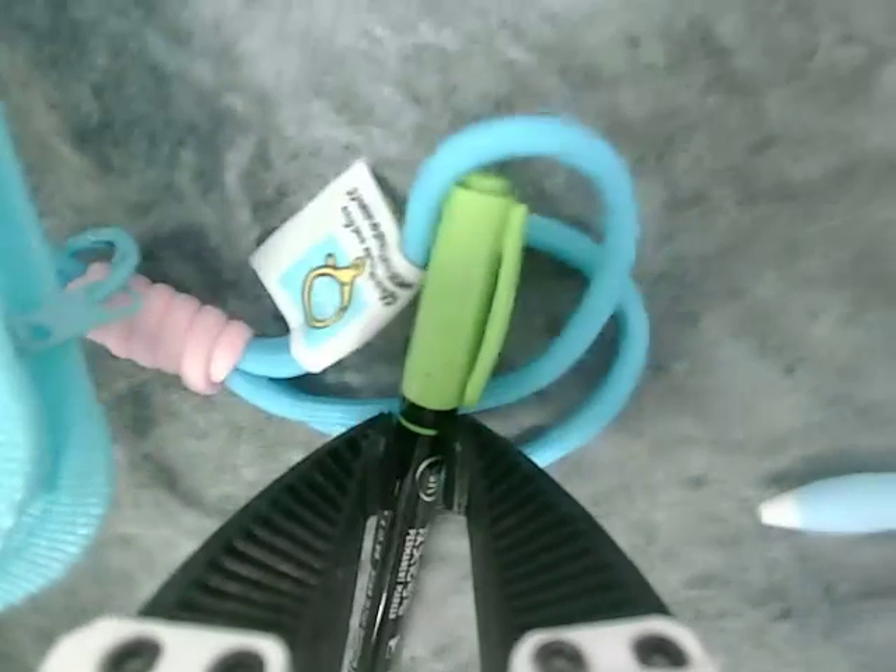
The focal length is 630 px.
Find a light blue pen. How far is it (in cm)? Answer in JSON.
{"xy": [833, 506], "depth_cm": 12.5}
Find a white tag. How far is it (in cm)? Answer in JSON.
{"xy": [338, 268], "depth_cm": 11.8}
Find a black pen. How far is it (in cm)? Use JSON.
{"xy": [455, 300], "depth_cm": 11.0}
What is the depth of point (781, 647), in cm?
14.1
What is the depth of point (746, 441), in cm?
12.8
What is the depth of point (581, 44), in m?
0.109
